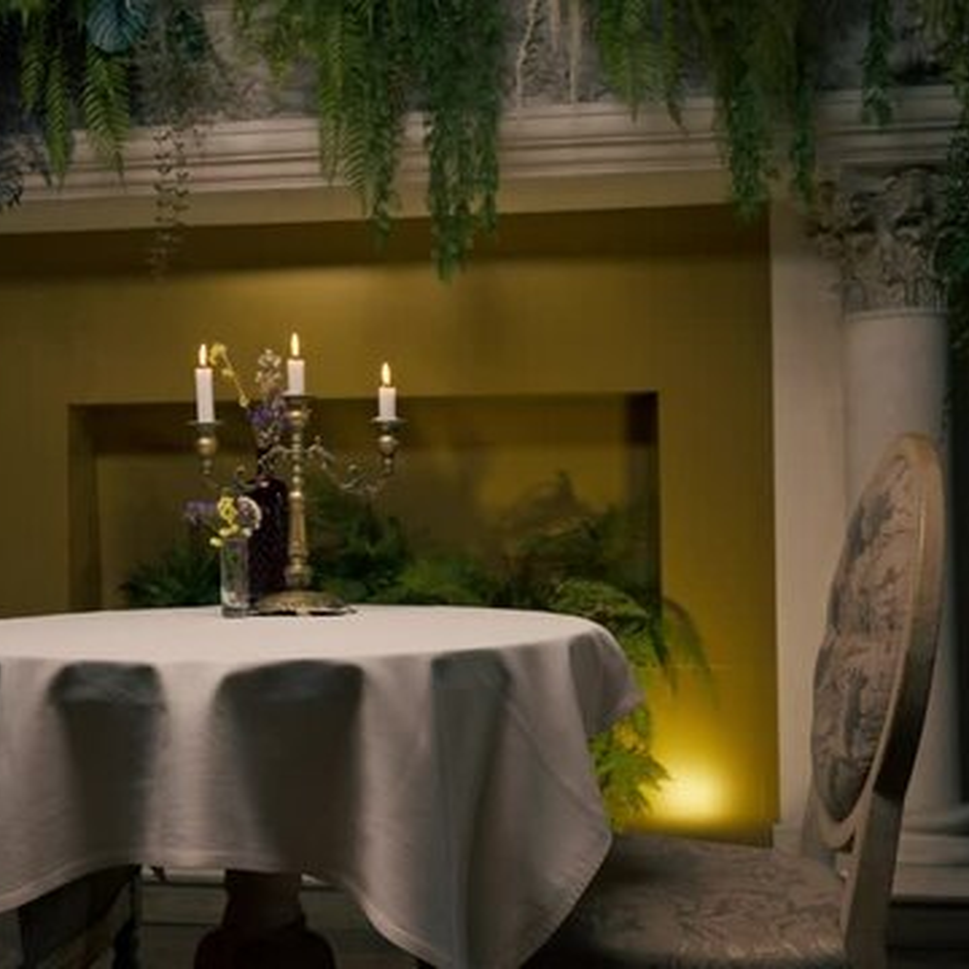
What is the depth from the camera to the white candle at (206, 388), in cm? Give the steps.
Opposite edges: (203, 342), (205, 425)
Physical size across the line of sight ≈ 13.0 cm
Apparent size = √((205 - 203)² + (425 - 342)²) = 83 px
Focal length ≈ 1580 px
Distance = focal length · physical size / apparent size = 1580 · 13.0 / 83 = 247.5 cm
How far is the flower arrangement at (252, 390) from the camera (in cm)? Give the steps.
Opposite edges: (263, 350), (263, 453)
Physical size across the line of sight ≈ 17.2 cm
Apparent size = 453 - 350 = 103 px
Distance = focal length · physical size / apparent size = 1580 · 17.2 / 103 = 263.8 cm
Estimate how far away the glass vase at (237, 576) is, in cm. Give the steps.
Opposite edges: (233, 536), (237, 616)
Physical size across the line of sight ≈ 12.9 cm
Apparent size = √((237 - 233)² + (616 - 536)²) = 80 px
Distance = focal length · physical size / apparent size = 1580 · 12.9 / 80 = 254.8 cm
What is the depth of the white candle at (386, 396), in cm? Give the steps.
Opposite edges: (386, 362), (386, 423)
Physical size across the line of sight ≈ 9.8 cm
Apparent size = 423 - 362 = 61 px
Distance = focal length · physical size / apparent size = 1580 · 9.8 / 61 = 253.8 cm
